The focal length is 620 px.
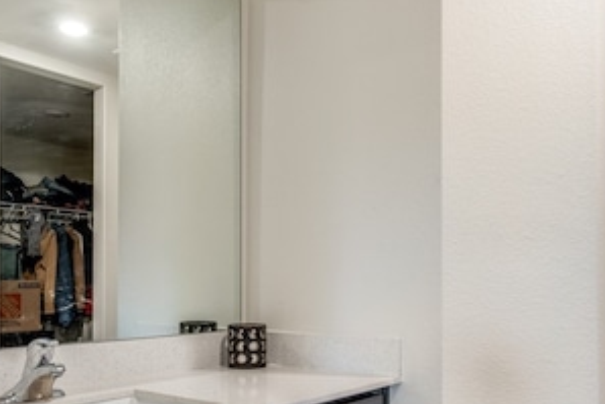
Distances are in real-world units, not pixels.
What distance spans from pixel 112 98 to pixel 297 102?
1.83 feet

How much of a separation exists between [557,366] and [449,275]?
0.36 m

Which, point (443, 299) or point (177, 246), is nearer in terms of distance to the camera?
point (443, 299)

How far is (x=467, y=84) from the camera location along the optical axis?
5.55 feet

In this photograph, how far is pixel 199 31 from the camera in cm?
210

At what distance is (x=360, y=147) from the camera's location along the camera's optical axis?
185cm

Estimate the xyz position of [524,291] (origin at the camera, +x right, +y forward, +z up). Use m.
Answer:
(0.58, 1.59, -0.24)

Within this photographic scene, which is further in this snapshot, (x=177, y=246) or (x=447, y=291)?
(x=177, y=246)

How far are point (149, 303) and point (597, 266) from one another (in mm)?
1252

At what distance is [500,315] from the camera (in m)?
1.59

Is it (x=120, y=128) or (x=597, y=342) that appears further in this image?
(x=120, y=128)

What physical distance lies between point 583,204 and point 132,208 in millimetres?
1245

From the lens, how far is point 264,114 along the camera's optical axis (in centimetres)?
212

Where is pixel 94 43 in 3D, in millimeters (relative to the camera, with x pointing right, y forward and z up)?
(-572, 1818, 427)

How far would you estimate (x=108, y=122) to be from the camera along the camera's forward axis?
183 centimetres

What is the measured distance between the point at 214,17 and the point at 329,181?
2.27 feet

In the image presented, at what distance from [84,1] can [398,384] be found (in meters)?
1.35

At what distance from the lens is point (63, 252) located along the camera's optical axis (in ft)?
5.51

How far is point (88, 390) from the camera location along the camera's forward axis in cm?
158

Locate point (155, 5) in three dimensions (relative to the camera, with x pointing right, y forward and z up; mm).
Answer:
(-440, 1989, 581)

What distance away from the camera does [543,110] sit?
64.6 inches
